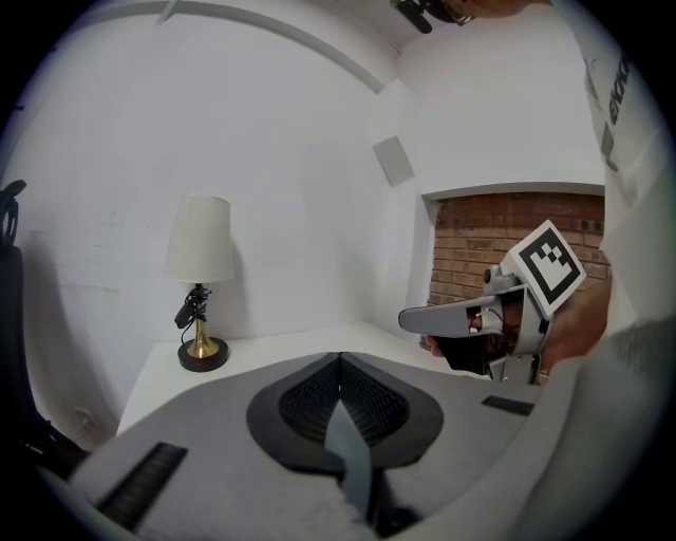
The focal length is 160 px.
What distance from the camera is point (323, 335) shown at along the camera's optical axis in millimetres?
565

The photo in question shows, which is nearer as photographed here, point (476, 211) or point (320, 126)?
point (320, 126)

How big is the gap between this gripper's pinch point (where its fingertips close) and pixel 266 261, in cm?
44.7

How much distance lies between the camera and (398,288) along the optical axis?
0.74m

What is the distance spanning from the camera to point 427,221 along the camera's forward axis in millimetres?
770

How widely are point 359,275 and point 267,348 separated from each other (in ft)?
1.56

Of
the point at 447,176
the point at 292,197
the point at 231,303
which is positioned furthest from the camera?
the point at 447,176

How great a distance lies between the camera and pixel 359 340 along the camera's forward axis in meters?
0.56

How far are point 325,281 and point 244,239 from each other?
327 millimetres

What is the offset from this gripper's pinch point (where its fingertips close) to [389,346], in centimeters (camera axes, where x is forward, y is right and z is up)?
(42.4, 17.2, -22.1)

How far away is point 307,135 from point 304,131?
2.1cm

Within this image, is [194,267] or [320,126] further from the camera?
[320,126]

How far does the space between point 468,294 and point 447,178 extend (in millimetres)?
562

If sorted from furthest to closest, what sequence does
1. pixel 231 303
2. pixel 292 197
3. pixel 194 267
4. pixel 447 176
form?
pixel 447 176 → pixel 292 197 → pixel 231 303 → pixel 194 267

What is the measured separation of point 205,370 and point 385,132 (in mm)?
1124

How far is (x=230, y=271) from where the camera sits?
0.32 metres

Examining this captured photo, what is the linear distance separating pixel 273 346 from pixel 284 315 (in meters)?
0.12

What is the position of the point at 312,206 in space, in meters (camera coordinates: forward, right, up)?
(0.552, -0.101, 0.235)

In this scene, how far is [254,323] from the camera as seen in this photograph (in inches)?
18.29

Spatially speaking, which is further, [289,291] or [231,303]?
[289,291]

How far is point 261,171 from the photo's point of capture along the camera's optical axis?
431 mm

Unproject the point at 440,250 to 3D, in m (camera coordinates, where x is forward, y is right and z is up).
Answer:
(0.774, 0.547, 0.108)

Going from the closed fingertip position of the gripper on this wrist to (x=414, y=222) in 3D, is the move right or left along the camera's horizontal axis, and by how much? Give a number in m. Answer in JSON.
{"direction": "right", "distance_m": 0.347}

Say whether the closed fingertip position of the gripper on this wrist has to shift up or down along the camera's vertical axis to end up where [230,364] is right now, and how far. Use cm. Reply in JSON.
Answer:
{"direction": "down", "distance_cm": 18.0}

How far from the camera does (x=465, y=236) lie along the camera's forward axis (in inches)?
26.43

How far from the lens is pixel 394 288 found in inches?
29.92

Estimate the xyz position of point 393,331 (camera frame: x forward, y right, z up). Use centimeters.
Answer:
(74.2, 26.6, -30.1)
